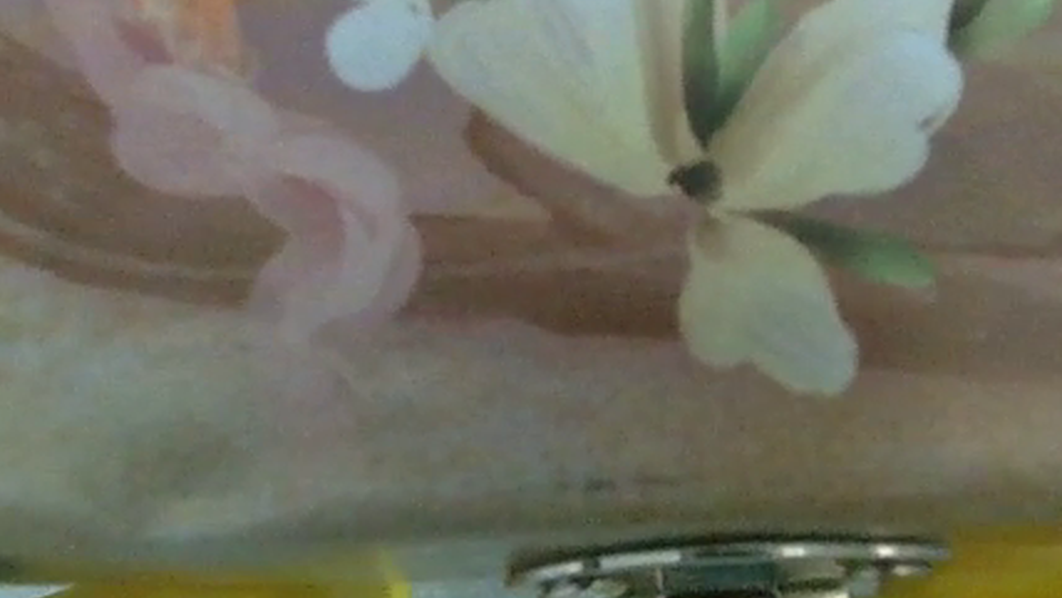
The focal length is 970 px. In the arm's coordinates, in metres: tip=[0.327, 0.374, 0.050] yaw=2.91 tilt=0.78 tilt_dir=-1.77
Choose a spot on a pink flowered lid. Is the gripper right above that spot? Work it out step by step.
Pink flowered lid: at (450, 58)
Going straight down, the gripper lands at: (604, 536)
Offset right in the image ≈ -0.007 m
Offset up in the image ≈ 0.029 m
Image right, in the arm's axes = (cos(yaw), sin(yaw)) = (cos(2.91), sin(2.91)) = (-0.973, 0.230)
Image up, in the arm's axes = (-sin(yaw), cos(yaw)) = (-0.230, -0.973)
Move = offset right × image right + offset up × image up = -0.007 × (-0.973, 0.230) + 0.029 × (-0.230, -0.973) = (0.000, -0.030) m
Goal = tip + move = (0.327, 0.374) + (0.000, -0.030) = (0.327, 0.344) m
Distance to move = √(0.000² + (-0.030)²) = 0.030 m
Lined up (within 0.02 m)? 0.030 ≥ 0.02, so no
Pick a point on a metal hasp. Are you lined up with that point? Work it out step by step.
Metal hasp: at (698, 589)
Going straight down, the gripper lands at: (604, 536)
Offset right in the image ≈ 0.008 m
Offset up in the image ≈ -0.002 m
Image right, in the arm's axes = (cos(yaw), sin(yaw)) = (cos(2.91), sin(2.91)) = (-0.973, 0.230)
Image up, in the arm's axes = (-sin(yaw), cos(yaw)) = (-0.230, -0.973)
Move = offset right × image right + offset up × image up = 0.008 × (-0.973, 0.230) + (-0.002) × (-0.230, -0.973) = (-0.007, 0.004) m
Goal = tip + move = (0.327, 0.374) + (-0.007, 0.004) = (0.320, 0.378) m
Distance to move = √((-0.007)² + 0.004²) = 0.008 m
Lined up (within 0.02 m)? 0.008 < 0.02, so yes
